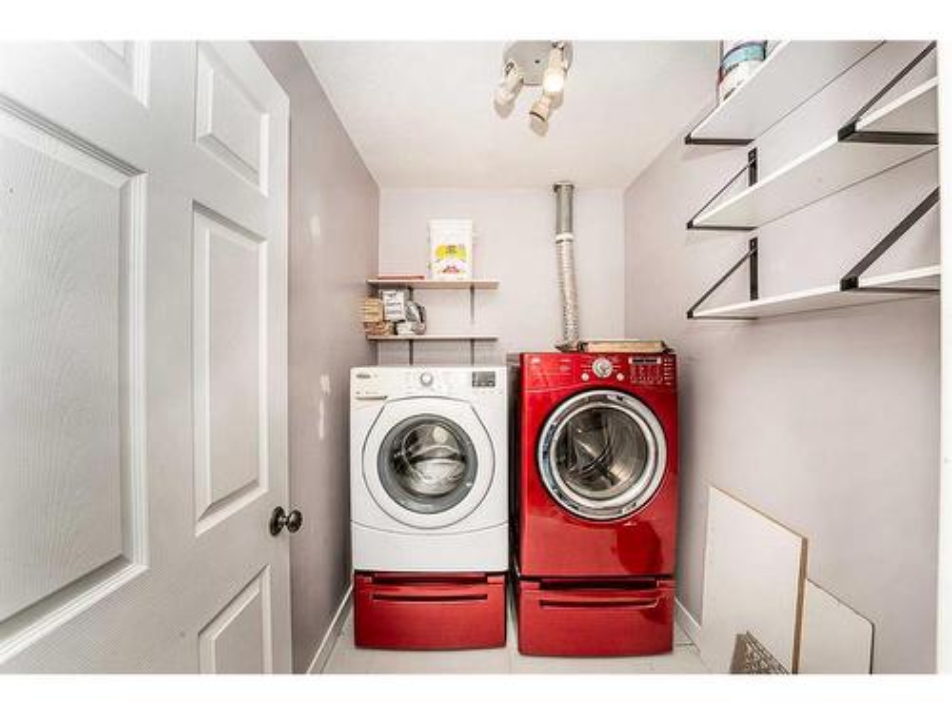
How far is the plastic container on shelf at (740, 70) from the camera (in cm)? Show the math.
Edge pixels: (726, 41), (726, 99)
Physical span: about 16.1 cm
Span in pixels = 99 - 41 = 58 px
Focal length: about 400 px
Depth = focal length * physical span / span in pixels = 400 * 16.1 / 58 = 111.0 cm
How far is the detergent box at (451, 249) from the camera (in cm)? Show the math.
Edge pixels: (451, 218), (451, 281)
Physical span: about 37.4 cm
Span in pixels = 281 - 218 = 63 px
Depth = focal length * physical span / span in pixels = 400 * 37.4 / 63 = 237.5 cm
